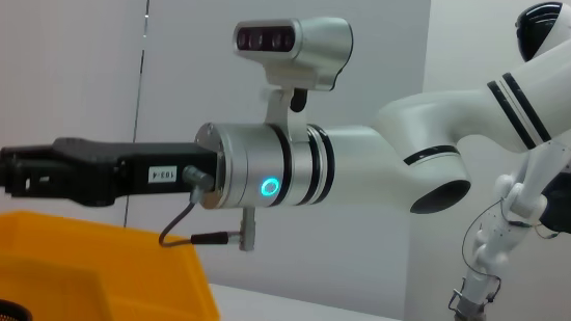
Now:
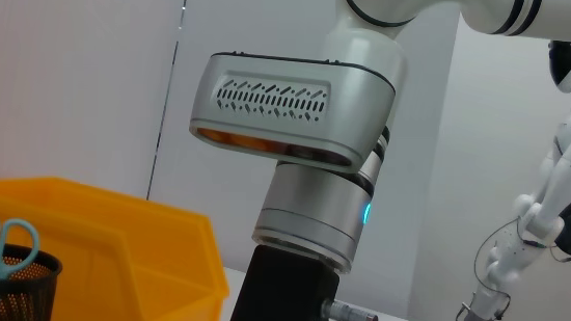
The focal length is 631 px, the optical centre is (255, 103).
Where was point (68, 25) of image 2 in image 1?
[22, 47]
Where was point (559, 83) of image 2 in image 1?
[527, 61]
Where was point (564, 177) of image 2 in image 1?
[543, 155]
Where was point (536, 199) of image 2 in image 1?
[517, 179]
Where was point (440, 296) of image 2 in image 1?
[431, 284]
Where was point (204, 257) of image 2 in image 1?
[190, 282]
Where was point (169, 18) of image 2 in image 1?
[132, 30]
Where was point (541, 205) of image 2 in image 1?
[523, 184]
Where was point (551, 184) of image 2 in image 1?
[531, 163]
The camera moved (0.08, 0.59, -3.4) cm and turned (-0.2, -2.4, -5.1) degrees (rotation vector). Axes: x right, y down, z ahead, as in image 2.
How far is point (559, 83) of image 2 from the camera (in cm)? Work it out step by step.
In image 1: (527, 61)
Lens distortion: small
With the camera's turn undone = (527, 61) rotated by (0.2, 2.4, 5.1) degrees = (562, 84)
Shift in x = 562 − 559 = 3 px, too small to triangulate
Estimated depth ≈ 210.5 cm
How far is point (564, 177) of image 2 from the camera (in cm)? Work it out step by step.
In image 1: (543, 155)
Lens distortion: small
With the camera's turn undone = (543, 155) rotated by (0.2, 2.4, 5.1) degrees = (570, 181)
Shift in x = 570 − 564 = 6 px, too small to triangulate
Estimated depth ≈ 177.0 cm
